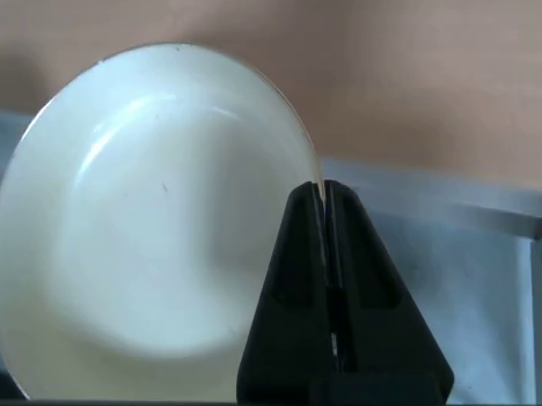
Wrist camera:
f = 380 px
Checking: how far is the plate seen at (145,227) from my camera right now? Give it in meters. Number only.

0.175

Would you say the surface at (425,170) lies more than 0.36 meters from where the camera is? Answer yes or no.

No.

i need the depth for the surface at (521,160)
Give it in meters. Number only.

0.152

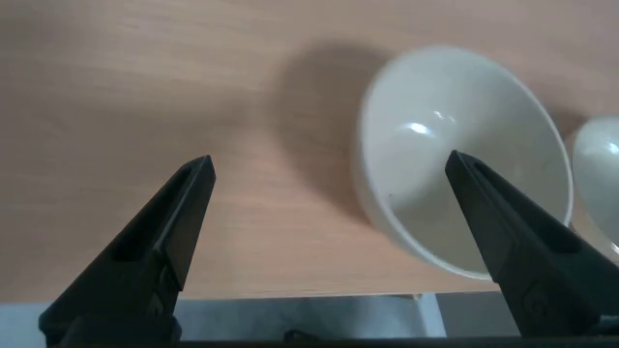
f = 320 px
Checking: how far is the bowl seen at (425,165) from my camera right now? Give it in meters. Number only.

0.220

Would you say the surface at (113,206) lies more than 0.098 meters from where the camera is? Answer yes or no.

Yes.

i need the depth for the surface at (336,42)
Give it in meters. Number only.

0.251

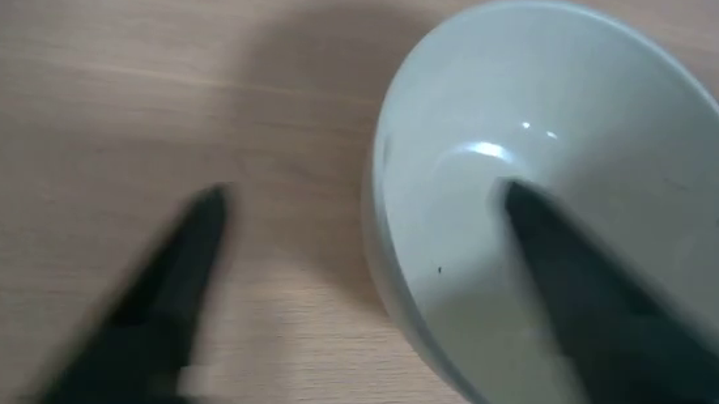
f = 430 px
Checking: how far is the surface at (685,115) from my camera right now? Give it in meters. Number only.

0.161

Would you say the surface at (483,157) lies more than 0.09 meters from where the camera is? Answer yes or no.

Yes.

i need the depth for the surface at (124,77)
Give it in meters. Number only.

0.143

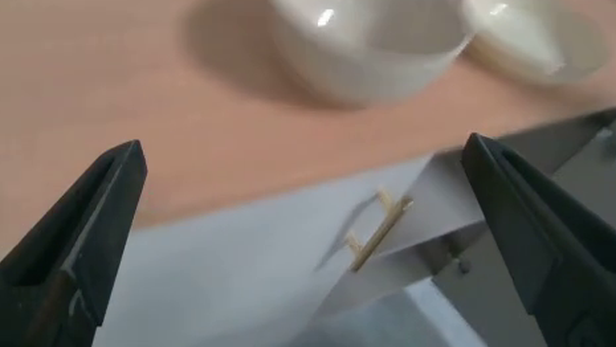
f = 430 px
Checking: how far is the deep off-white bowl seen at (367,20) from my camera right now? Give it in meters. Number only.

0.329

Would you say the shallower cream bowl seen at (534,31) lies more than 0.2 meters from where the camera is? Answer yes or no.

Yes.

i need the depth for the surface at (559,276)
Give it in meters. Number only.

0.091

